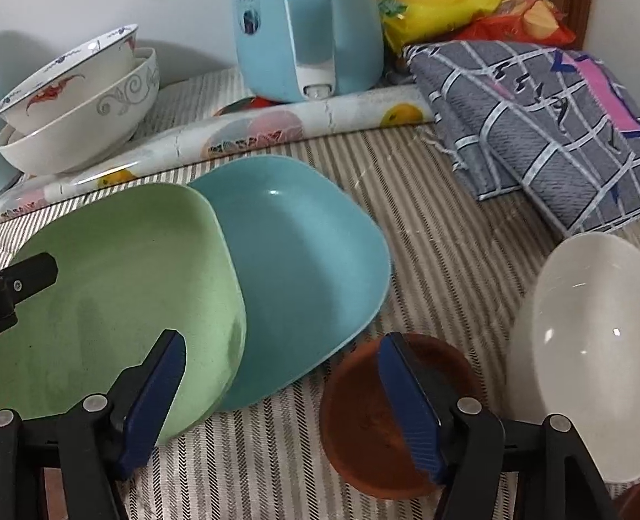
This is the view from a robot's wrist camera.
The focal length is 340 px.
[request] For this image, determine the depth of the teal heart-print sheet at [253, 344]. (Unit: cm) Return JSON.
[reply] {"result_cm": null}
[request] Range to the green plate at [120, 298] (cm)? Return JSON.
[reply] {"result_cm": 15.5}
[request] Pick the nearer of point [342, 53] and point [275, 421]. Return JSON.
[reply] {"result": "point [275, 421]"}
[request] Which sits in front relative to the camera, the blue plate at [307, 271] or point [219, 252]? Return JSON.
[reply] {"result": "point [219, 252]"}
